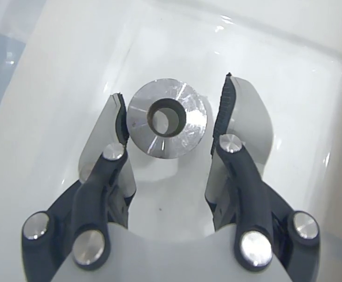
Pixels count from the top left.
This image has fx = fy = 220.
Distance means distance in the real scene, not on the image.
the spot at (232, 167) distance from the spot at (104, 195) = 4 centimeters
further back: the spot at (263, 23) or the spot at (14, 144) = the spot at (263, 23)
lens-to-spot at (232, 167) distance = 8 centimeters
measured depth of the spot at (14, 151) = 11 centimeters
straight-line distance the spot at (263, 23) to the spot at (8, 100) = 16 centimeters
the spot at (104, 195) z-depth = 8 centimeters
